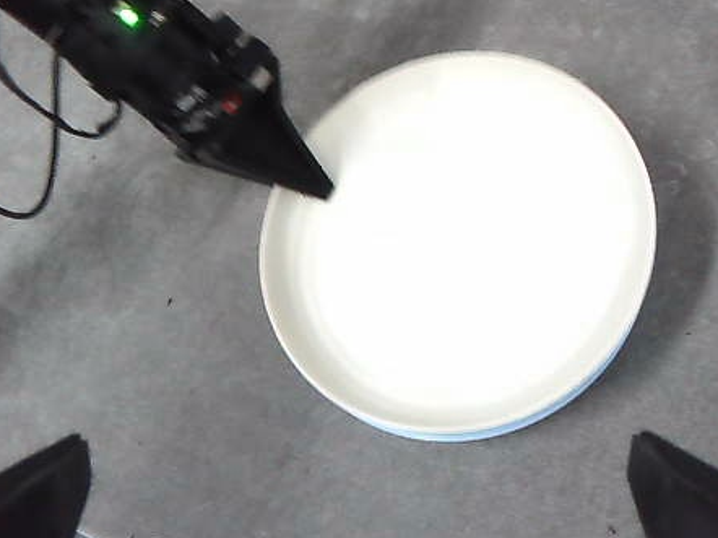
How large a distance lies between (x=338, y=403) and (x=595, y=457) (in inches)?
5.09

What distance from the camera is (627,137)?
14.60 inches

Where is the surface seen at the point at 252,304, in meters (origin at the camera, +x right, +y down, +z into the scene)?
(-0.069, 0.023, 0.472)

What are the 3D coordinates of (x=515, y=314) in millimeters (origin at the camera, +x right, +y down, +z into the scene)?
(83, 24, 389)

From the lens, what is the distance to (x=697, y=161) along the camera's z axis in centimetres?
41.3

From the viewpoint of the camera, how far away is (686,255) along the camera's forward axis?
0.39 meters

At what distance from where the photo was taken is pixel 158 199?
1.822ft

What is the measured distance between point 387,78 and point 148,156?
0.23 meters

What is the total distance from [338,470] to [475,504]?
0.254ft

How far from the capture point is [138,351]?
1.609ft

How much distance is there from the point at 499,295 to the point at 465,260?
0.03m

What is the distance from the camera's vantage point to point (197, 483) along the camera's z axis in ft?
1.40

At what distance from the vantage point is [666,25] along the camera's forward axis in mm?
468

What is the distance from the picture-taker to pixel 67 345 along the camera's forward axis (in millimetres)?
516

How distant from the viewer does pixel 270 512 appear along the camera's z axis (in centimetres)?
40.1

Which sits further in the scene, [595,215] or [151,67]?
[595,215]

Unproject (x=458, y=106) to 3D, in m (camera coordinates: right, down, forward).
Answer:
(0.059, -0.096, 0.433)

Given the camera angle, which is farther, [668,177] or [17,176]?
[17,176]

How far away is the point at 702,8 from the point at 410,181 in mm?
216

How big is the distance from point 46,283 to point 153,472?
0.639 feet

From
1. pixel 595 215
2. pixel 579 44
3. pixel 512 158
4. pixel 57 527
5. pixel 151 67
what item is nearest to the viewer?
pixel 57 527

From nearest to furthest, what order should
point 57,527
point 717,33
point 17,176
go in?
point 57,527
point 717,33
point 17,176

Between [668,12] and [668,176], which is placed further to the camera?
[668,12]
